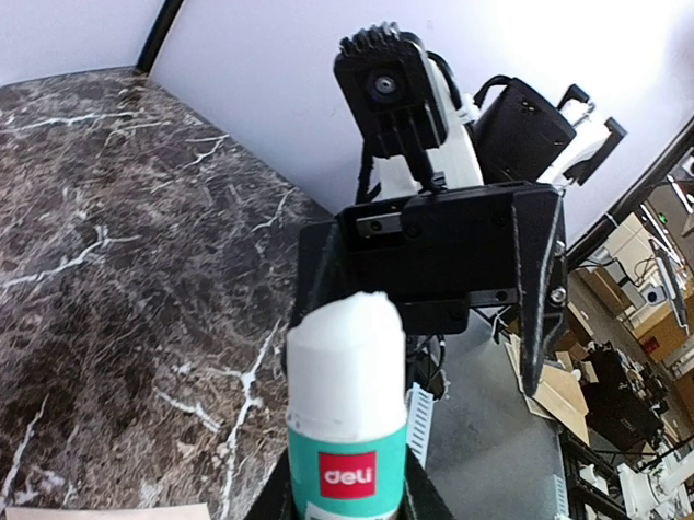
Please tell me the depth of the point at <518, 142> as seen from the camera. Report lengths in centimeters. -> The depth is 20.5 cm.
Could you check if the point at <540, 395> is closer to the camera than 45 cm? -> No.
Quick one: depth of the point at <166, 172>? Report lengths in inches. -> It's roughly 19.7 in from the lens.
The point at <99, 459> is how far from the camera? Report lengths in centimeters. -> About 21.7 cm from the camera.
